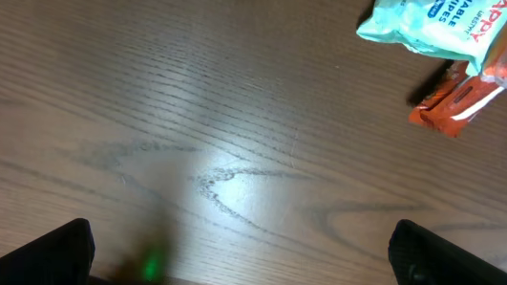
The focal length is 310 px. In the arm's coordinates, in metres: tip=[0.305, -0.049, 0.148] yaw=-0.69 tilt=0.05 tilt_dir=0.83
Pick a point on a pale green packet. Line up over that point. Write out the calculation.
Pale green packet: at (444, 22)
Spot straight below the gripper: (239, 87)
Offset right in the image ≈ 0.126 m
Offset up in the image ≈ 0.053 m
Image right, in the arm's axes = (cos(yaw), sin(yaw)) = (cos(-0.69), sin(-0.69)) = (0.771, -0.637)
Image up, in the arm's axes = (-sin(yaw), cos(yaw)) = (0.637, 0.771)
Move = offset right · image right + offset up · image up = 0.126 · (0.771, -0.637) + 0.053 · (0.637, 0.771) = (0.131, -0.039) m
Target = tip + move = (0.305, -0.049) + (0.131, -0.039) = (0.436, -0.088) m
Distance to move = √(0.131² + (-0.039)²) = 0.137 m
Lined up before the move (within 0.02 m)? 0.137 ≥ 0.02, so no
